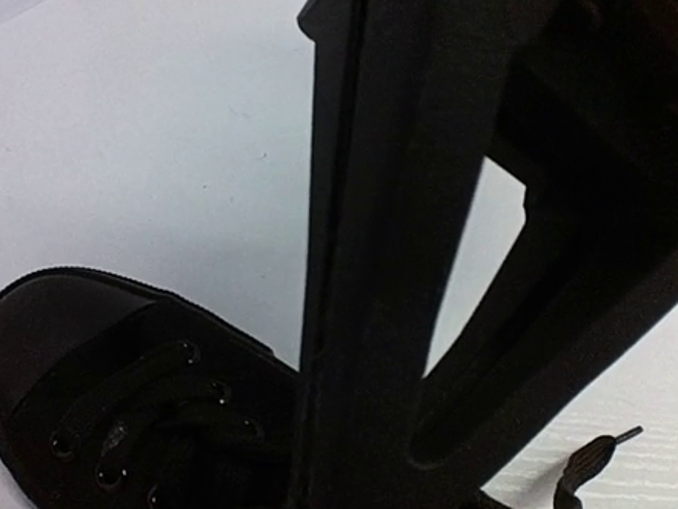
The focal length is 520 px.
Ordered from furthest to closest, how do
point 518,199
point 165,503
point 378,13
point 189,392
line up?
point 518,199 > point 189,392 > point 165,503 > point 378,13

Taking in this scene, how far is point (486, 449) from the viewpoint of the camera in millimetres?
63

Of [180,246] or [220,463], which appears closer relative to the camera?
[220,463]

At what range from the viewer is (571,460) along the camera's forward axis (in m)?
0.164

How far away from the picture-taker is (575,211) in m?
0.075

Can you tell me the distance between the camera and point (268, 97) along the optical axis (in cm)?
34.0

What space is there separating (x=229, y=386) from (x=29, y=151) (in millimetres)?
243

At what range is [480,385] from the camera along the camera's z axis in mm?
67

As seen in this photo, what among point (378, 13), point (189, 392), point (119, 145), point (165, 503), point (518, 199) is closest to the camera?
point (378, 13)

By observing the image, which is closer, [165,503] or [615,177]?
[615,177]

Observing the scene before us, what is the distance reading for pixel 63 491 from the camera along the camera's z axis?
0.114m

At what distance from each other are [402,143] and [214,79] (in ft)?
1.133

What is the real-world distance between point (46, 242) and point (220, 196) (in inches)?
3.67

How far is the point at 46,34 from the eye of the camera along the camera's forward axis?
44.2cm

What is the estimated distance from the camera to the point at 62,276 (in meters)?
0.163

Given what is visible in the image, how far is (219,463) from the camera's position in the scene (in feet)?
0.379

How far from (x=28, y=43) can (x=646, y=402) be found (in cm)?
56.2

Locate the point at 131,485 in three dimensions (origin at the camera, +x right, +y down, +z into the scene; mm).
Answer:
(-50, 56, 112)

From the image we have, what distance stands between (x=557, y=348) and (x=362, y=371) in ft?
0.085

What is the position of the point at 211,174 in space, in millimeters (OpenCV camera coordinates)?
(-69, -43, 277)

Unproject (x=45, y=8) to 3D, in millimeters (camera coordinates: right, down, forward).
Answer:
(-351, -285, 505)

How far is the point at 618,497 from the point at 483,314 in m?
0.132
